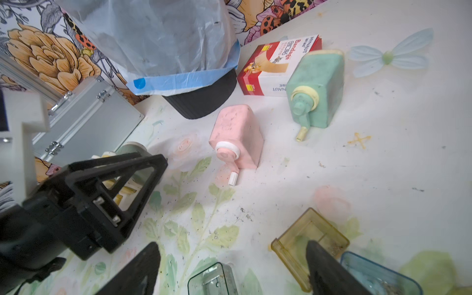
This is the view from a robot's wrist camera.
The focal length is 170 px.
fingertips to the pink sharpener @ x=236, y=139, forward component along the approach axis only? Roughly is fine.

5 inches

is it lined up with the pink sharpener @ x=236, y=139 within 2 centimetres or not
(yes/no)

yes

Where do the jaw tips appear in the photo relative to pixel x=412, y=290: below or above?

above

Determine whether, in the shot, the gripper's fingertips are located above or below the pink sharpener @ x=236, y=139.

below

